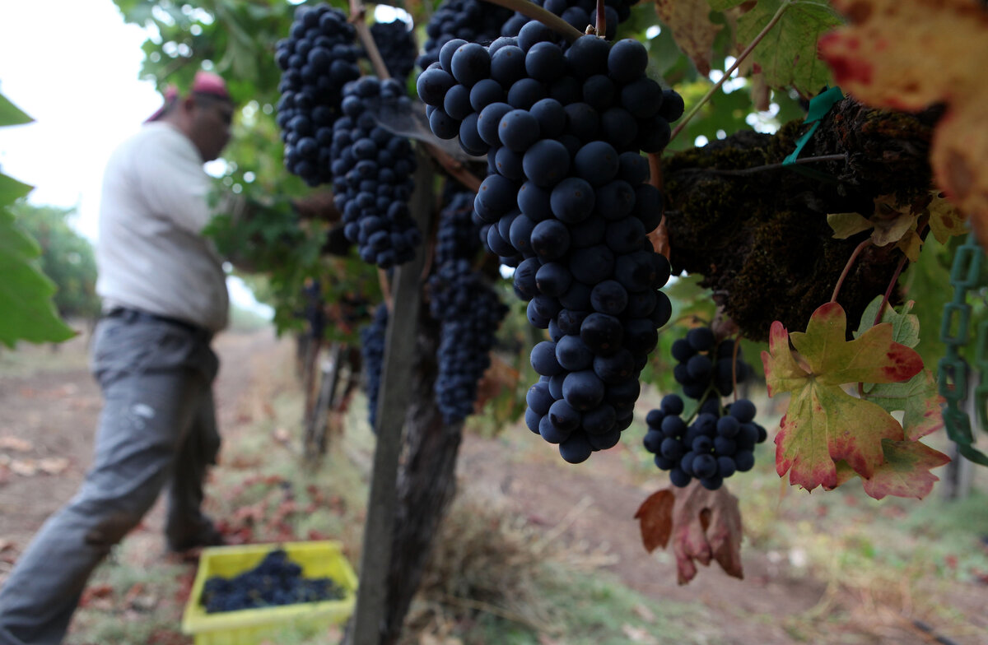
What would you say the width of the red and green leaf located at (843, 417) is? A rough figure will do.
Approx. 98 mm.
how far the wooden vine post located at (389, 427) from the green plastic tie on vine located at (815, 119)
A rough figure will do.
Approx. 647 mm.
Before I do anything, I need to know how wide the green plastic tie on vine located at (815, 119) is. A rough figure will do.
Approx. 10 mm.
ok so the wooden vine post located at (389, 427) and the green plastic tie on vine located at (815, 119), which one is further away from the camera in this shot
The wooden vine post.
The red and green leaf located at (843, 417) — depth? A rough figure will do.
Approx. 395 mm.
